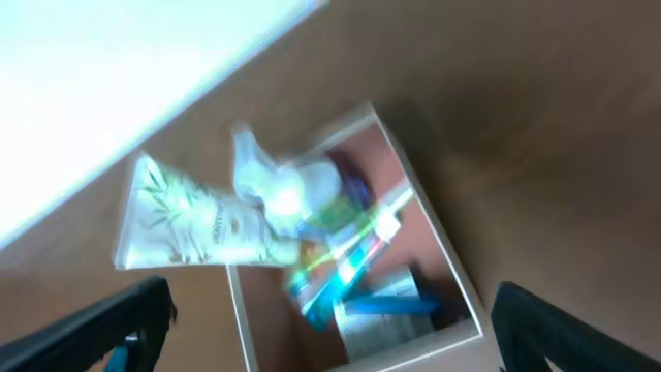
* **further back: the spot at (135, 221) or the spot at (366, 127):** The spot at (366, 127)
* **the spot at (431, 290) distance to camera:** 31.6 centimeters
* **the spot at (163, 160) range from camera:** 56.7 centimeters
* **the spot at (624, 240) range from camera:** 26.0 centimeters
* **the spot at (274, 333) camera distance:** 32.8 centimeters
